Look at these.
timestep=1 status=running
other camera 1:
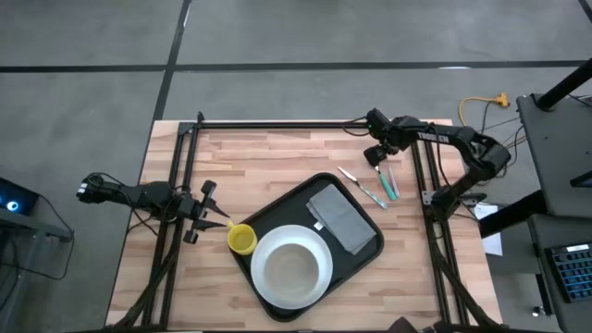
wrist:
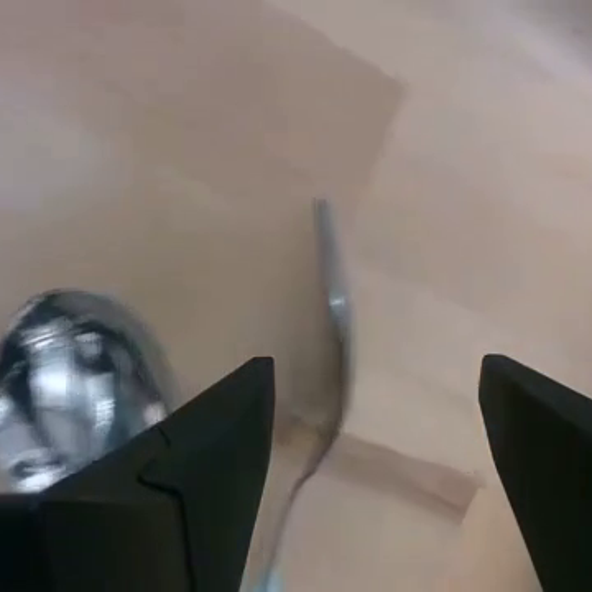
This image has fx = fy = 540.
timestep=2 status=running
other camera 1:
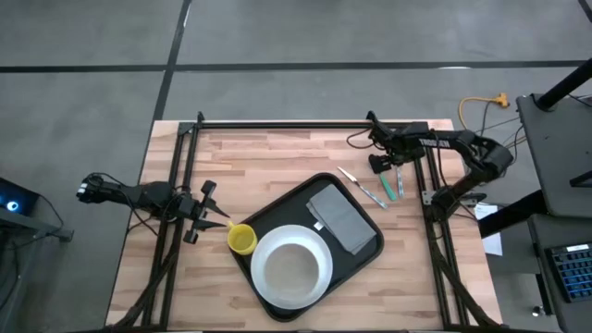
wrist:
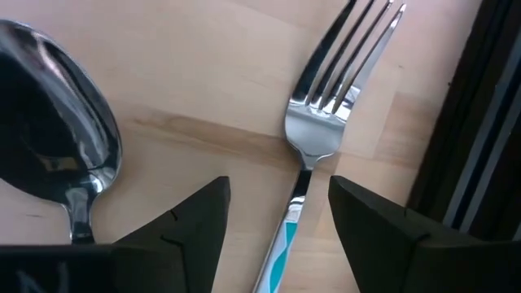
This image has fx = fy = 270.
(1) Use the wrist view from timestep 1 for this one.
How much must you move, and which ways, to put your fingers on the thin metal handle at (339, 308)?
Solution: Left: 0.4 inches, up: 0.2 inches, forward: 1.2 inches.
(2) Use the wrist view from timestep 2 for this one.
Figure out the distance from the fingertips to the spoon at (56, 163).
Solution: 3.1 inches.
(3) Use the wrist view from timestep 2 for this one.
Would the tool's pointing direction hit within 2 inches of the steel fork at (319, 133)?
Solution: Yes.
